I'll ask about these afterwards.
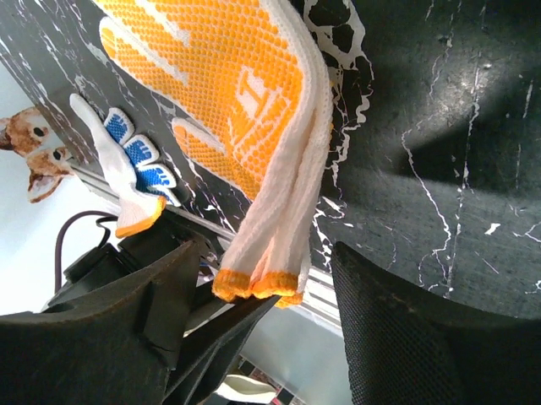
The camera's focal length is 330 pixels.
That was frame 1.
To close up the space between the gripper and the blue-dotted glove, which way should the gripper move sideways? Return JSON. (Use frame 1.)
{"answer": "left"}
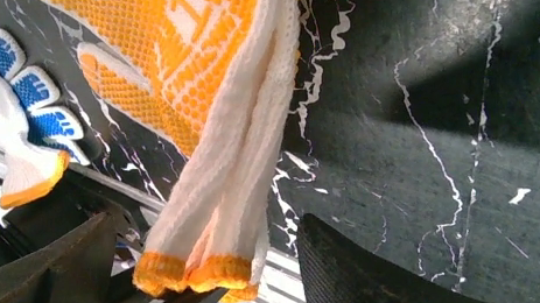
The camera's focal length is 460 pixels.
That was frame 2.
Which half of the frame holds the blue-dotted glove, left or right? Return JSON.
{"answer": "left"}
